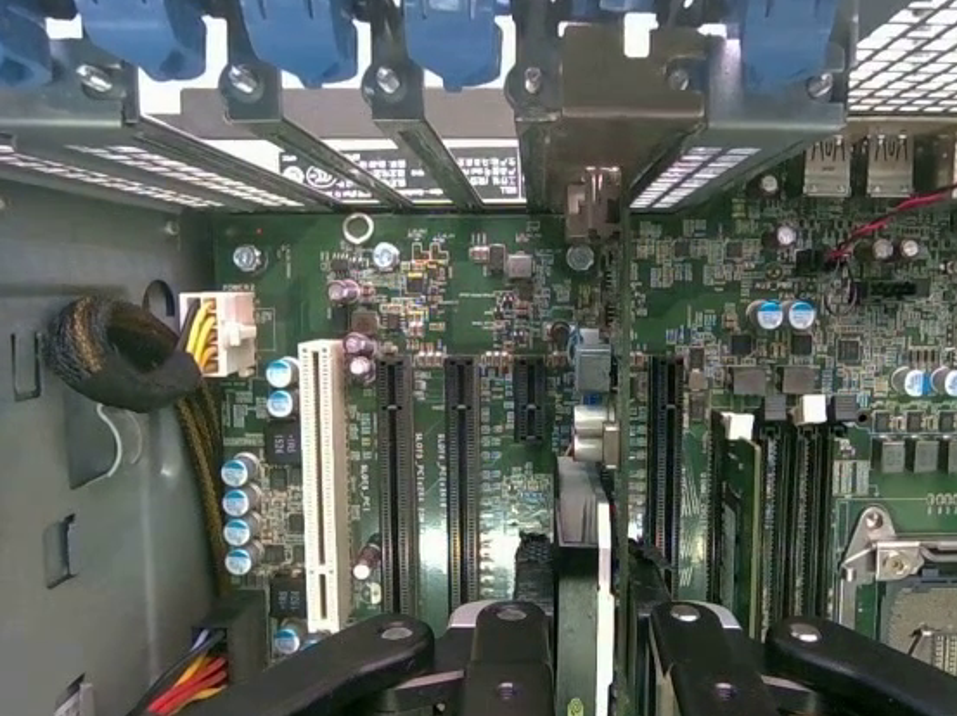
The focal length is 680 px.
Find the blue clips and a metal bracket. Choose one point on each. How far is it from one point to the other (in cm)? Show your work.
Blue clips: at (293, 2), depth ≈ 7.9 cm
Metal bracket: at (599, 115), depth ≈ 9.3 cm
Gap in the image plane ≈ 3.8 cm
Depth gap = 9.3 − 7.9 = 1.4 cm
Straight-line distance = √(gap in the image plane² + depth gap²) = √(3.8² + 1.4²) = 4.0 cm
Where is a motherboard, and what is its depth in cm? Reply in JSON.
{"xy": [518, 389], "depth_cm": 20.8}
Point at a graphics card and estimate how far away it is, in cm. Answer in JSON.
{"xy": [585, 573], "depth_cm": 12.9}
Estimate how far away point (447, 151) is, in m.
0.124
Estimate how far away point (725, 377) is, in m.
0.210
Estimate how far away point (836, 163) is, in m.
0.190
